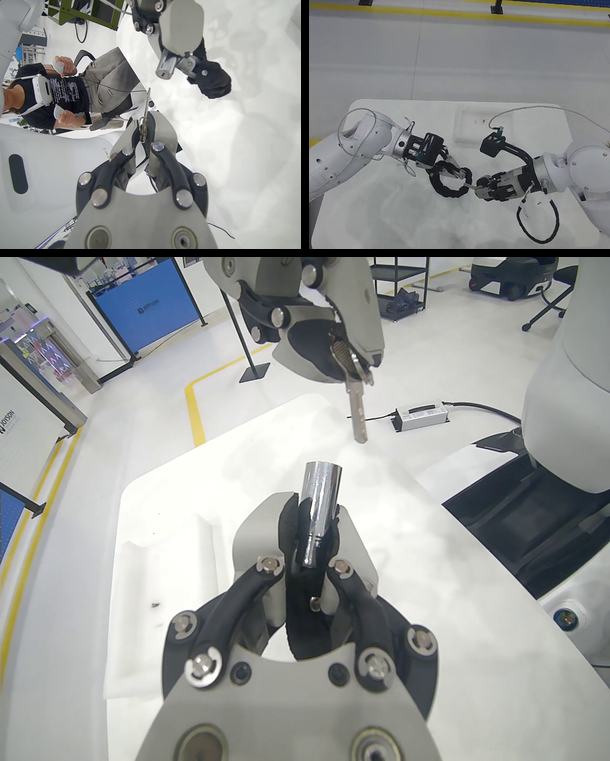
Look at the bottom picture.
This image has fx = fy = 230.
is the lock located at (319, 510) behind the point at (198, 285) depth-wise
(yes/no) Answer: no
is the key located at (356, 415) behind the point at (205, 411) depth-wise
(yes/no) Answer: no
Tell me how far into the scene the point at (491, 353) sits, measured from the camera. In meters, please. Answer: approx. 1.475 m
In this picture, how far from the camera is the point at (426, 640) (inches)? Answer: approx. 2.7 in
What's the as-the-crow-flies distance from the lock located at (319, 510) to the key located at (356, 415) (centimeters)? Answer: approx. 6.0 cm
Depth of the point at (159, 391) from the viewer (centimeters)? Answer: approx. 274.2 cm
